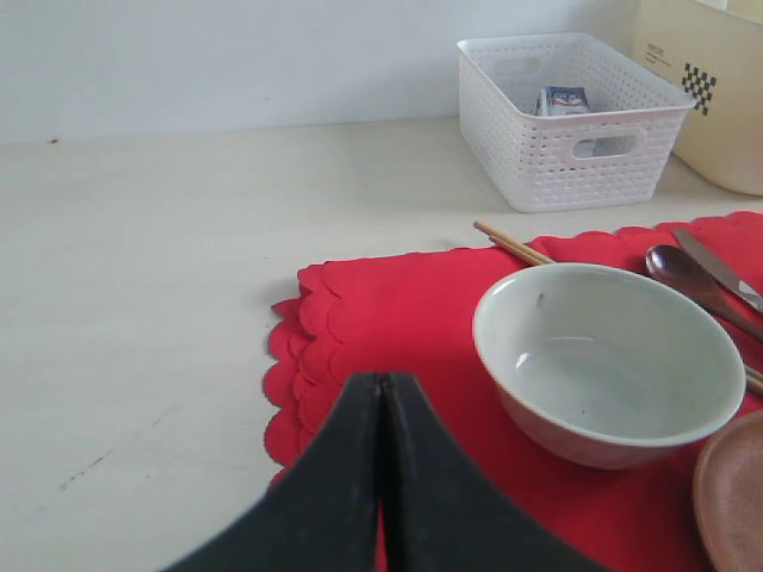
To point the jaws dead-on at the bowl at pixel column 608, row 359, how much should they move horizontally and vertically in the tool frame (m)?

0.13 meters right, then 0.11 meters down

